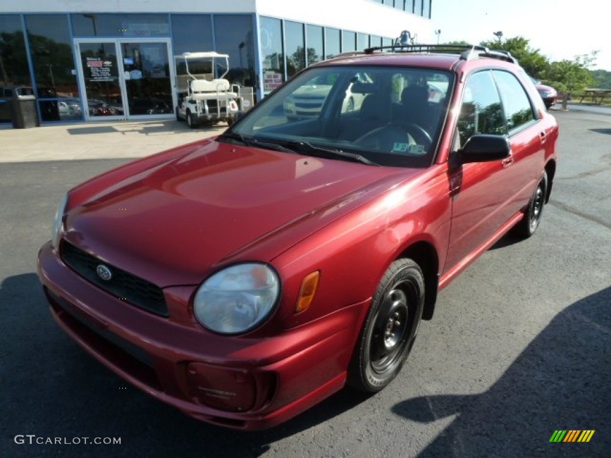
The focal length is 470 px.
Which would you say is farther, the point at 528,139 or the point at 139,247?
the point at 528,139

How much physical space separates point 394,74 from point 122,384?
259 cm

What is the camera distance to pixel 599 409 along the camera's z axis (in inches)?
96.5

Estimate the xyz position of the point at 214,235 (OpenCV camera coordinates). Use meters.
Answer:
(-0.39, 0.03, 2.04)

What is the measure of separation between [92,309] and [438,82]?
7.97 feet

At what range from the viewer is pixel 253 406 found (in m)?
1.85

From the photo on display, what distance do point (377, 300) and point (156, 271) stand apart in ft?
3.30

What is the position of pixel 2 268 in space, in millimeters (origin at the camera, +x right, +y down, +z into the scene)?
(-2557, 330, 3967)

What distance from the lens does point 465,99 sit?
10.0 feet

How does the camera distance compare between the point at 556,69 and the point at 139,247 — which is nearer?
the point at 139,247

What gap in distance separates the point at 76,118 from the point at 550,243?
1429cm

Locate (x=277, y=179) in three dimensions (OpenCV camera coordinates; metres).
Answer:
(-0.15, -0.27, 2.54)

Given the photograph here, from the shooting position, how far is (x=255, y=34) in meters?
15.0

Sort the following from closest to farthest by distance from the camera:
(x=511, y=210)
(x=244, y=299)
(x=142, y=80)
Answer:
(x=244, y=299)
(x=511, y=210)
(x=142, y=80)

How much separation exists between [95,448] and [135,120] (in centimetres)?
1432

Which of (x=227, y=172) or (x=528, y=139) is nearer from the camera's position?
(x=227, y=172)

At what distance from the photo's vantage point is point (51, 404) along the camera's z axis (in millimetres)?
2438

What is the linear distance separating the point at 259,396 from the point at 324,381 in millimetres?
341

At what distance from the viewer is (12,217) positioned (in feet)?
17.4

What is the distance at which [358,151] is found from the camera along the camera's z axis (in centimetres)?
286

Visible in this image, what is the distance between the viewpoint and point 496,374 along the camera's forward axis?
272 cm

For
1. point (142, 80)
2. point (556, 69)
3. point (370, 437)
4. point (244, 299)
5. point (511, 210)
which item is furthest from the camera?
point (556, 69)

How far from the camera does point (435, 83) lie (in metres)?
3.05
